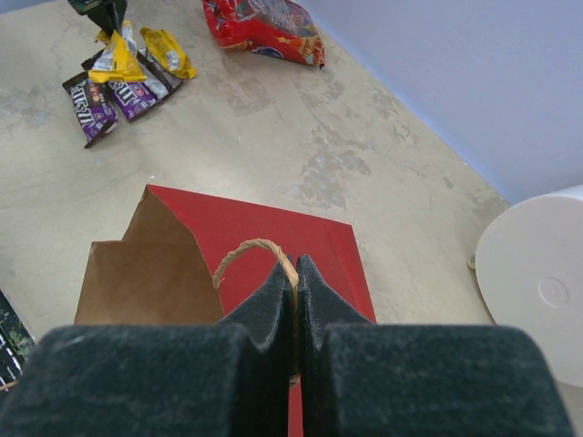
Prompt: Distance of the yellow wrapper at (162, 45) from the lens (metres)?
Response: 0.60 metres.

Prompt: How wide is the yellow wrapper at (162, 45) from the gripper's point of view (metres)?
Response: 0.05 metres.

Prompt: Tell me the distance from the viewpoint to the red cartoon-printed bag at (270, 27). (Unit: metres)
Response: 0.60 metres.

